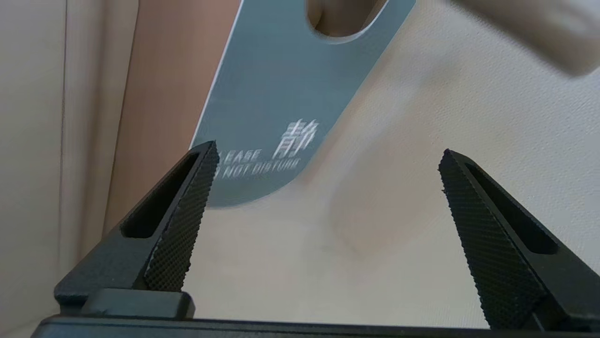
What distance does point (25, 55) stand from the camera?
1.313 ft

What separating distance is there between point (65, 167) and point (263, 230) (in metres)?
0.49

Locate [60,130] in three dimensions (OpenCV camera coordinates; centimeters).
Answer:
(-40.0, -6.7, 49.4)

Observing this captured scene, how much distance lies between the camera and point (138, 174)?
57.3 cm

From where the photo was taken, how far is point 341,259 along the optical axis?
21.8 centimetres

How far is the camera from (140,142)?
21.32 inches

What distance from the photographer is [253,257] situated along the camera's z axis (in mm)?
285

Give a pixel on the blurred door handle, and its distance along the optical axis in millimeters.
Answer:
(539, 37), 118 millimeters

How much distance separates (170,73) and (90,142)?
250 millimetres

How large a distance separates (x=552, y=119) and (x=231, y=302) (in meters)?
0.32

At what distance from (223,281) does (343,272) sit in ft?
0.54

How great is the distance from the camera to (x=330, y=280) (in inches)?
9.02

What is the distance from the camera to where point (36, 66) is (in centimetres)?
41.8

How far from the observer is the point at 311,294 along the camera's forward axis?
245 mm

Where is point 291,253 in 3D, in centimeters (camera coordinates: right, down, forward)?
(-0.8, 6.9, 25.1)

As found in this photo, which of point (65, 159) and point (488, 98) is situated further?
point (65, 159)

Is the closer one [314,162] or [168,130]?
[314,162]

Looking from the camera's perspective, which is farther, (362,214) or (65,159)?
(65,159)
